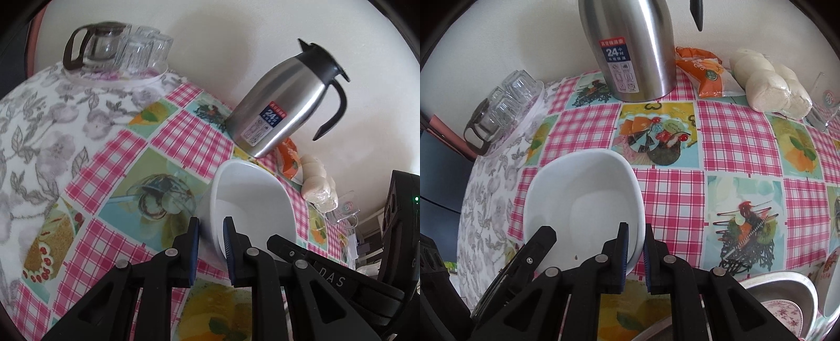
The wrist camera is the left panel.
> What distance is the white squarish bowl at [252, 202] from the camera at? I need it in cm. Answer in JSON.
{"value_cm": 19.1}
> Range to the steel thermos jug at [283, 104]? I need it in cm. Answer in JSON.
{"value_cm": 23.5}
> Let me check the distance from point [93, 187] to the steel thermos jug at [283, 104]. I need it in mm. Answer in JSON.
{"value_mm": 303}
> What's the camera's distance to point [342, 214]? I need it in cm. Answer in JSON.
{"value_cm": 38.6}
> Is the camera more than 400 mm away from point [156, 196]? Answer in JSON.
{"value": false}
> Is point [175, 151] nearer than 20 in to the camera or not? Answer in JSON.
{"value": true}
